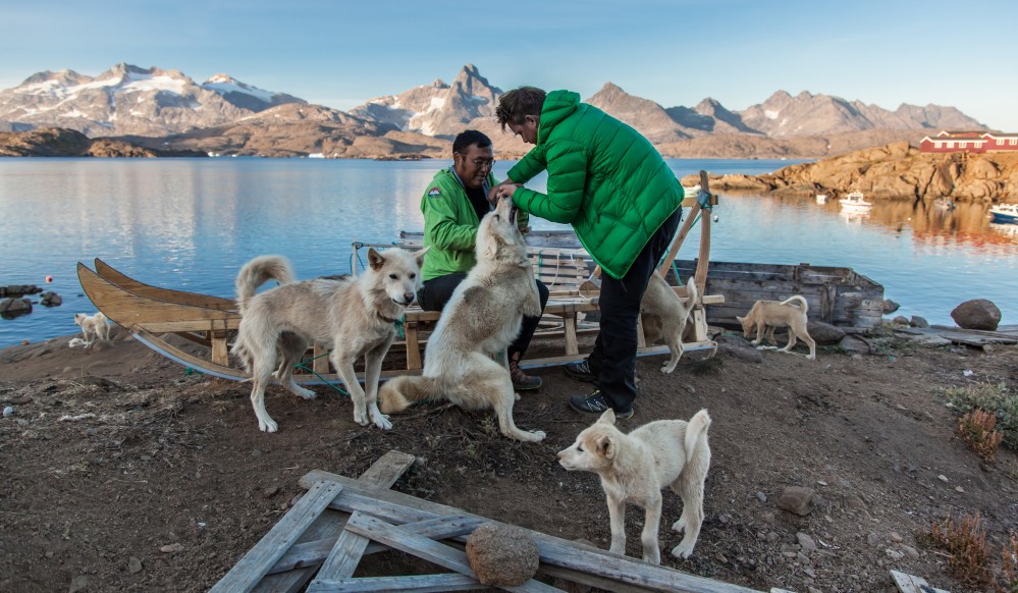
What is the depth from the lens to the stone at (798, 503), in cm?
446.1
